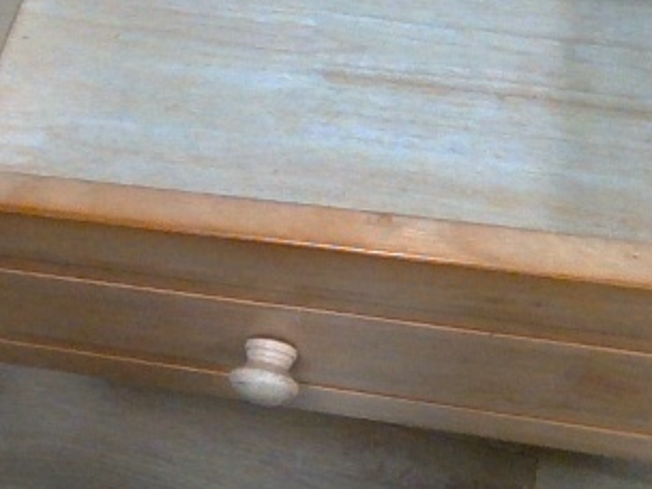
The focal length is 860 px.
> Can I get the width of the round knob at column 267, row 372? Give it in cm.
Approximately 2 cm.
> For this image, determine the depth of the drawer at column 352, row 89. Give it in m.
Approximately 0.38 m.
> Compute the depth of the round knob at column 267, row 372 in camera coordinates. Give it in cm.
About 29 cm.
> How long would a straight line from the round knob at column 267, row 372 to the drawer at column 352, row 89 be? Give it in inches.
Around 6 in.
